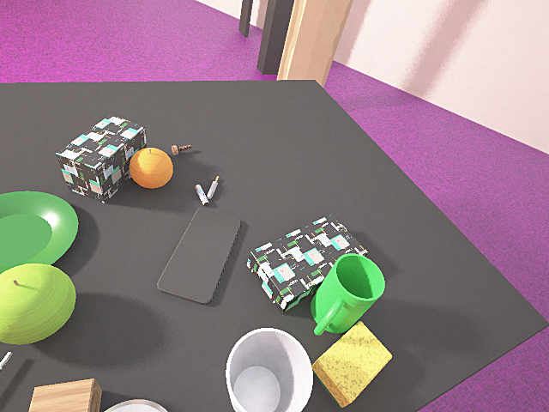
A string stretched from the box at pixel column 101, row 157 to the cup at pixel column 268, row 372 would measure 37.7 cm.
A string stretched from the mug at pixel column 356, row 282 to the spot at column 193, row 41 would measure 248.4 cm.
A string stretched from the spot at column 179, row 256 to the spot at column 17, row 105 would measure 47.5 cm.
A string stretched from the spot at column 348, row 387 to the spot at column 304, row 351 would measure 8.2 cm.
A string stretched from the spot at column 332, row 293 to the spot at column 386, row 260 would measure 19.7 cm.
